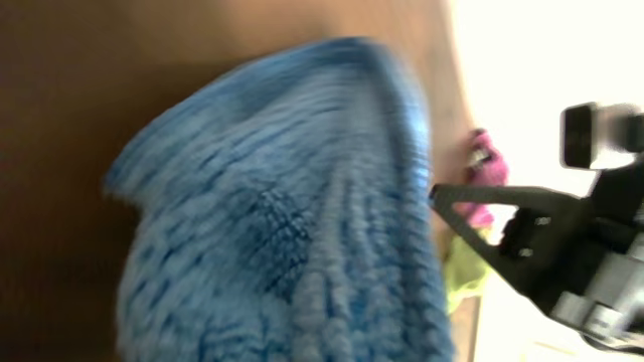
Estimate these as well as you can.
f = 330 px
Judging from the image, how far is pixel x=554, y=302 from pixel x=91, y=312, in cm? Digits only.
20.3

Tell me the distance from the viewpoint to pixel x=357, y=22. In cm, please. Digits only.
18.1

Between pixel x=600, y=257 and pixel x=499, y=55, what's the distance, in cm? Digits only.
34.4

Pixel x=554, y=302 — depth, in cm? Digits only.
17.0

